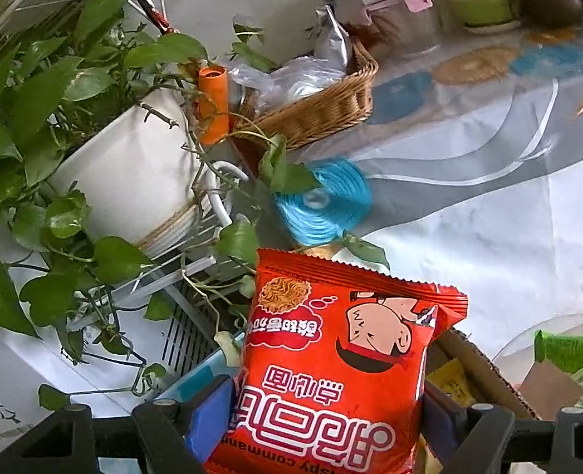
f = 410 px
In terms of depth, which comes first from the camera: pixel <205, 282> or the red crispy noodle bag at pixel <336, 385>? red crispy noodle bag at pixel <336, 385>
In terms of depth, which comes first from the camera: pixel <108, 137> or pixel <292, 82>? pixel <108, 137>
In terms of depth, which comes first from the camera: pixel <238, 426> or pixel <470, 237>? pixel <238, 426>
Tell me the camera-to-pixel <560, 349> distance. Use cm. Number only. 42.0
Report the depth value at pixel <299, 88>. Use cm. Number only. 46.8
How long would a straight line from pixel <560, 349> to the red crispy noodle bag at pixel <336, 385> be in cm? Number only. 44.6
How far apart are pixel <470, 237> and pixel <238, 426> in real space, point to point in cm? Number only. 42.5
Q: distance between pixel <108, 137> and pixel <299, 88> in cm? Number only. 22.5
